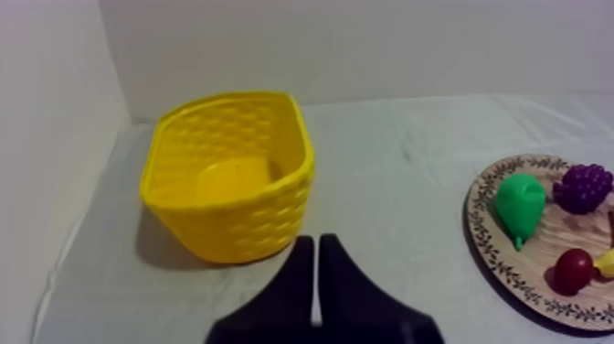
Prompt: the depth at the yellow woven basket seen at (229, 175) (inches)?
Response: 21.0

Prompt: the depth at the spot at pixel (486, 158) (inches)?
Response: 20.8

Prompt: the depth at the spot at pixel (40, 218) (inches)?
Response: 15.3

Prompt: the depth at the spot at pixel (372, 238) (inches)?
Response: 16.7

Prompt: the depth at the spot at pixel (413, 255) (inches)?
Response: 15.7

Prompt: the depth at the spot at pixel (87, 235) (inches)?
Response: 17.8

